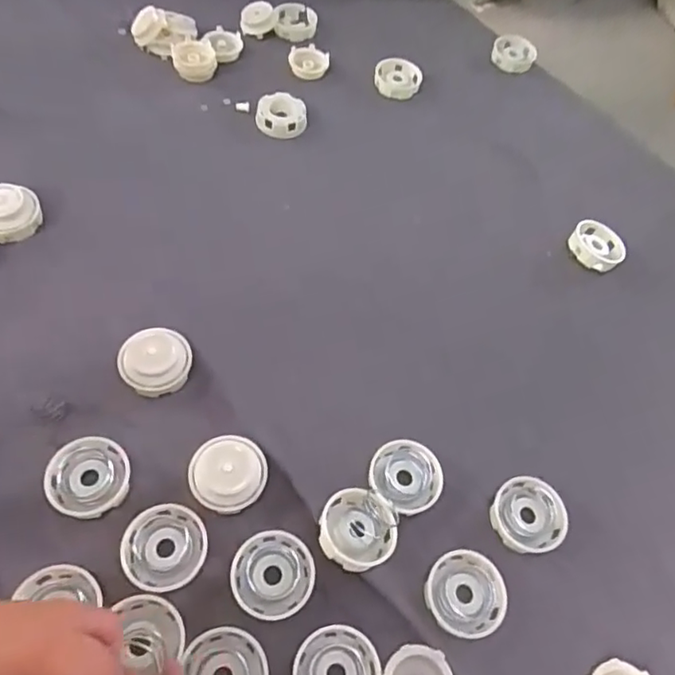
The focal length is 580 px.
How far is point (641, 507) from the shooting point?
0.54 meters

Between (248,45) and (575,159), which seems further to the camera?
(248,45)

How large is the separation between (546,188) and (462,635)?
50.9 cm

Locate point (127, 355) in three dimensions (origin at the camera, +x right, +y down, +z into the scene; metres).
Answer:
(-0.186, 0.016, 0.511)

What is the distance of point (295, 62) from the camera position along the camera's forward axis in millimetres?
786

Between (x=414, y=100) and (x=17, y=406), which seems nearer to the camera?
(x=17, y=406)

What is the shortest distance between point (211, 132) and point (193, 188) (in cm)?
9.4

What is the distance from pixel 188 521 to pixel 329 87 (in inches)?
22.81

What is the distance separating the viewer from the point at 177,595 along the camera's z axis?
43.9cm

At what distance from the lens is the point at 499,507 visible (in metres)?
0.50

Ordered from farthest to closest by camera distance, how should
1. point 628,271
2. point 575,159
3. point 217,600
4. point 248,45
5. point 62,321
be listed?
point 248,45 > point 575,159 > point 628,271 > point 62,321 > point 217,600

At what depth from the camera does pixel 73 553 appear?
1.433 ft

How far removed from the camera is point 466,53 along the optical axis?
0.87 m

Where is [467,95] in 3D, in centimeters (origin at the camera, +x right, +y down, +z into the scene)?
(18.0, -33.6, 79.9)

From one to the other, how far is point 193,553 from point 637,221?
0.60 m

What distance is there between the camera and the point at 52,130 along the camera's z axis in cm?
68.2

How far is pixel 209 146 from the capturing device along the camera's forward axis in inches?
27.72

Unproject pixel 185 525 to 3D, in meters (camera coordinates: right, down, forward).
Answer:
(-0.121, 0.150, 0.459)

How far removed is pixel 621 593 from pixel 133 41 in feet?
2.76

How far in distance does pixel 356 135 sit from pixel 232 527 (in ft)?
1.63

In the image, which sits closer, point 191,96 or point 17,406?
point 17,406

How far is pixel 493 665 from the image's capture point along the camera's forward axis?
18.18 inches

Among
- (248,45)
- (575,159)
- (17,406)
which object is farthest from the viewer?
(248,45)
